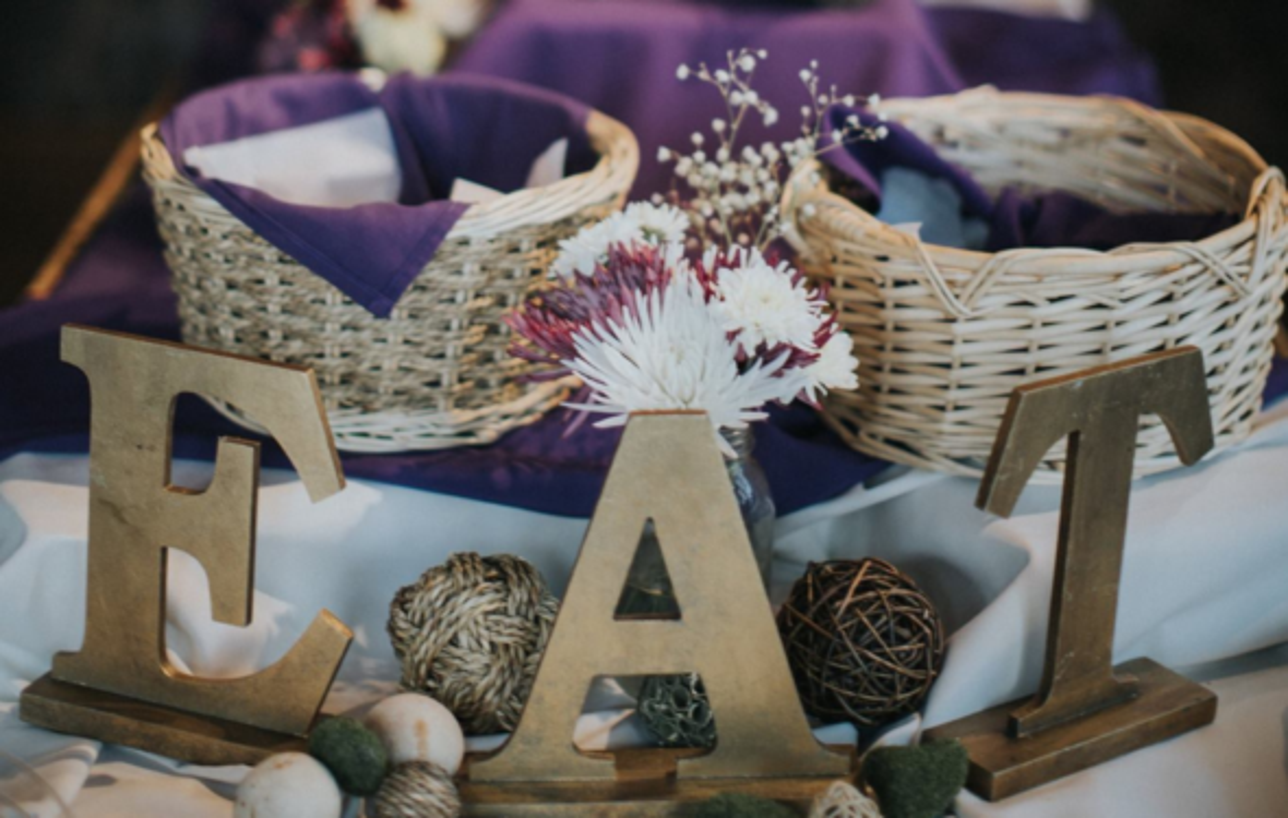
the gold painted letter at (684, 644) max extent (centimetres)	20.1
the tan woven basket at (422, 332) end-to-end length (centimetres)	29.1
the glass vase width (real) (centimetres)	8.1
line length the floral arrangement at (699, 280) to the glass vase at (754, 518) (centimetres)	15.2
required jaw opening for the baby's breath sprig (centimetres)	10.2
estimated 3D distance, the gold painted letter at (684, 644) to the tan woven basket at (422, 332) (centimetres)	30.0
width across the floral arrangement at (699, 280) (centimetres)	23.1
